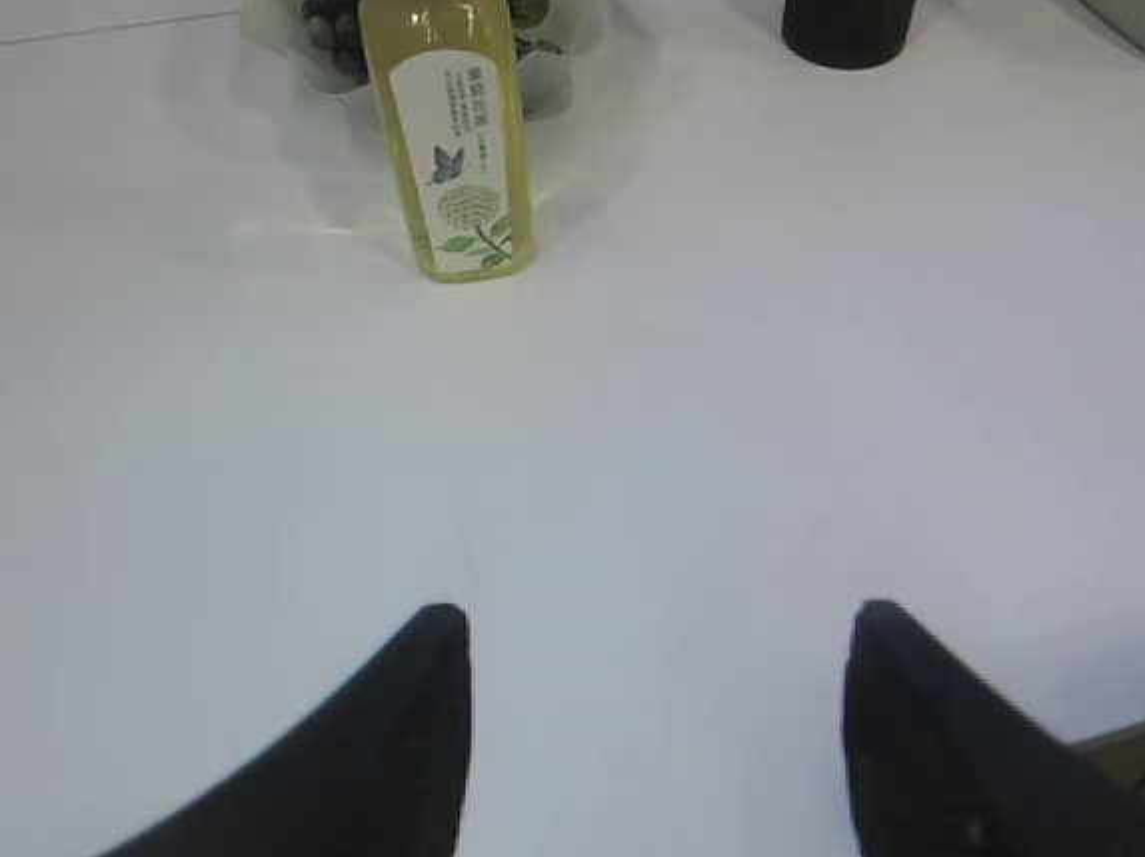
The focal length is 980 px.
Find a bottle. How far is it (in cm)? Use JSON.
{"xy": [432, 18], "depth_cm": 38.9}
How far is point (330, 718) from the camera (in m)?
0.09
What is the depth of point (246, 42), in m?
0.62
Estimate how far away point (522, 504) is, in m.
0.41
